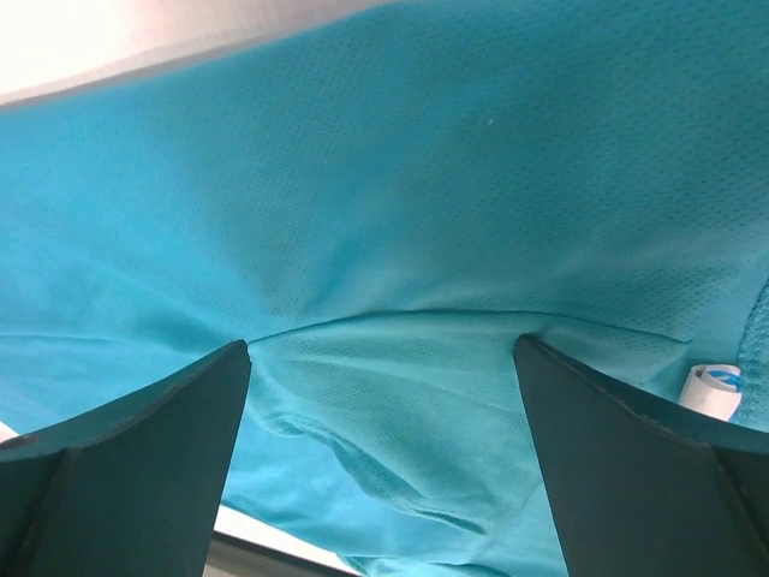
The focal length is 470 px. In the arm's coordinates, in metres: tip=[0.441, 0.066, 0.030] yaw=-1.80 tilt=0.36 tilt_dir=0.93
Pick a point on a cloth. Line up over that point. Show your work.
Cloth: at (386, 192)
Where the gripper would land: (388, 338)
Offset right in the picture ~ -0.002 m
Offset up in the picture ~ 0.050 m
Picture right, in the arm's axes = (cos(yaw), sin(yaw)) = (cos(-1.80), sin(-1.80)) = (-0.227, -0.974)
Picture up, in the arm's axes = (-sin(yaw), cos(yaw)) = (0.974, -0.227)
Move = offset right * picture right + offset up * picture up = -0.002 * (-0.227, -0.974) + 0.050 * (0.974, -0.227) = (0.049, -0.009) m
Goal = tip + move = (0.441, 0.066) + (0.049, -0.009) = (0.490, 0.057) m
Length of the move = sqrt(0.049**2 + (-0.009)**2) = 0.050 m
Lined up before the move (within 0.02 m)? 0.050 >= 0.02, so no
